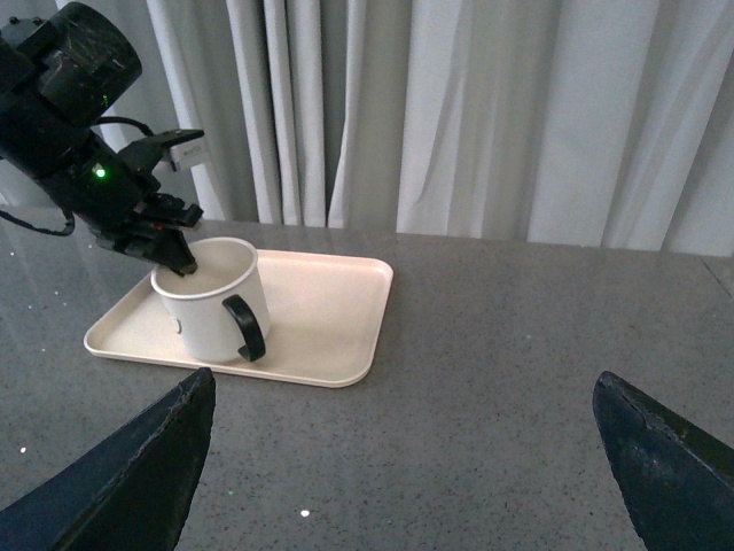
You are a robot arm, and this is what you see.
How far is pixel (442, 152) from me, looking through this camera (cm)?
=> It's roughly 59.2 centimetres from the lens.
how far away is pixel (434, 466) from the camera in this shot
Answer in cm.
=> Pixel (434, 466) sits about 35.3 centimetres away.
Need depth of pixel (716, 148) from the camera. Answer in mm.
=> Looks like 540 millimetres.
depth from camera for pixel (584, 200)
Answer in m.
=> I'd estimate 0.595 metres.
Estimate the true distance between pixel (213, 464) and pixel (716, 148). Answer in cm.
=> Roughly 64.3 centimetres.
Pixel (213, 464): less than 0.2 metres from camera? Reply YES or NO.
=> NO
